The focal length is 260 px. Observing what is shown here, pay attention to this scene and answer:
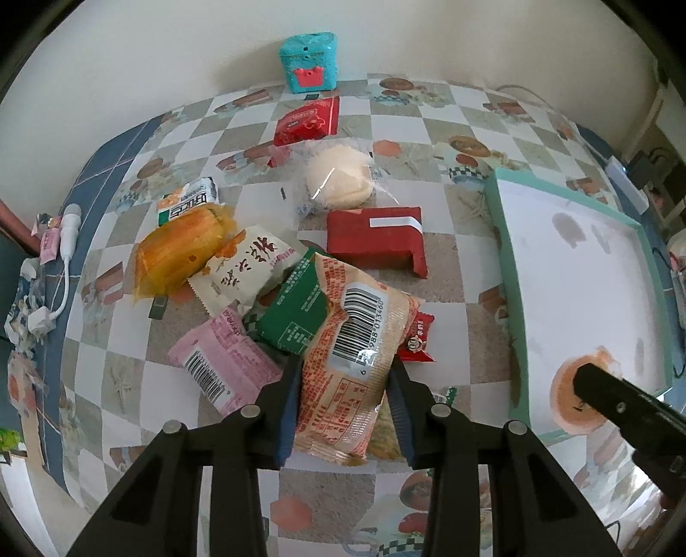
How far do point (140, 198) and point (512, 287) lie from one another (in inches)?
16.60

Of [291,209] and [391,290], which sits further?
[291,209]

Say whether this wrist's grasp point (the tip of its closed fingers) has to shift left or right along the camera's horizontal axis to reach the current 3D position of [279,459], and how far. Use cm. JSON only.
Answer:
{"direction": "left", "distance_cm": 1.8}

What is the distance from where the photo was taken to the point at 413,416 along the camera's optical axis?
0.257 feet

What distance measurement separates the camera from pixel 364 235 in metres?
0.181

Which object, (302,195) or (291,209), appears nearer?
(302,195)

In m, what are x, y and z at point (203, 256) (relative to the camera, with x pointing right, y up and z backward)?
(-0.109, 0.030, -0.186)

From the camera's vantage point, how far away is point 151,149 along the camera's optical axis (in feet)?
0.982

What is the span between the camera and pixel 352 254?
178 mm

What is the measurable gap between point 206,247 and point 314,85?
0.999ft

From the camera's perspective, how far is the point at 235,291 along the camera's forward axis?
0.599ft

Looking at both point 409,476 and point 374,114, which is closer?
point 409,476

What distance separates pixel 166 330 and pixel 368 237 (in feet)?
0.603

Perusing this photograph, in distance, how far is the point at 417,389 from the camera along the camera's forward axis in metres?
0.092

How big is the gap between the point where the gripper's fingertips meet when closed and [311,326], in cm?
3.8

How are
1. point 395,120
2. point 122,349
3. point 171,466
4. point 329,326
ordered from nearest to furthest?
point 171,466, point 329,326, point 122,349, point 395,120

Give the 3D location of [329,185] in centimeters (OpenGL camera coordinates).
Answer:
(-1.0, 8.6, -19.5)

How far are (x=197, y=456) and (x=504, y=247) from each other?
0.753ft

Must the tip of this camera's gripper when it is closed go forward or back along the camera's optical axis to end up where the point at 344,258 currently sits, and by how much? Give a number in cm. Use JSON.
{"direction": "forward", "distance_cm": 5.1}

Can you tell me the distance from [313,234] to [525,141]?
0.334m

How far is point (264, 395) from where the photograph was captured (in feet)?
0.294

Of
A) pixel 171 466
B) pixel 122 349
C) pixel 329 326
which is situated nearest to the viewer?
pixel 171 466

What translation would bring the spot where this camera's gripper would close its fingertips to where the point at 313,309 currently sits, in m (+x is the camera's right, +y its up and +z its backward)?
(-0.018, 0.025, -0.033)

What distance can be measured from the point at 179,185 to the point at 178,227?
13.2cm

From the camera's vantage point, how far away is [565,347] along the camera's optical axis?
163 mm

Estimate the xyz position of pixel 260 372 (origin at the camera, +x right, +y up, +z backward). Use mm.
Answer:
(-47, -45, -144)

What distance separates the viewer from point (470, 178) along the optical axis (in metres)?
0.232
